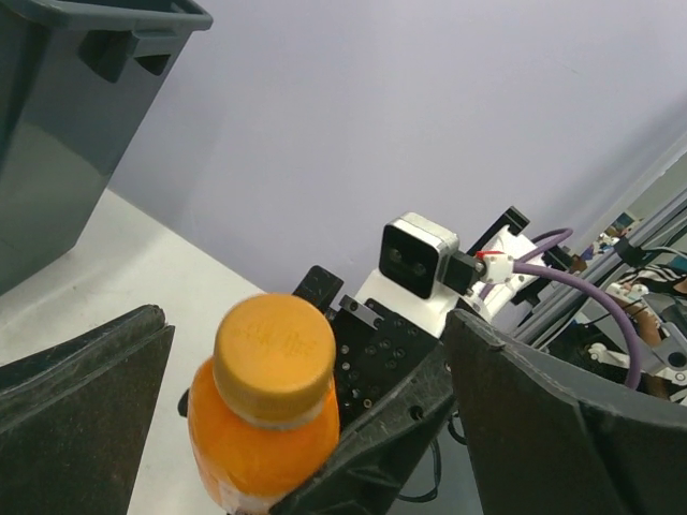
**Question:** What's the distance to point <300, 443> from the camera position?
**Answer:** 16.9 cm

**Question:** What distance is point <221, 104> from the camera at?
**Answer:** 72.1 cm

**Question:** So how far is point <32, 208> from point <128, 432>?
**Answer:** 38.1 cm

